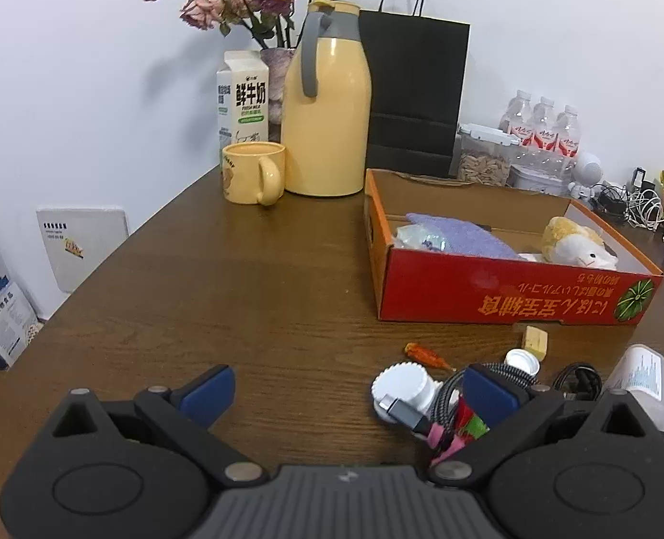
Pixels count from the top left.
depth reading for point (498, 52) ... 23.8 inches
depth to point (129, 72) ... 27.0 inches
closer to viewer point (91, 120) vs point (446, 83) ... Point (446, 83)
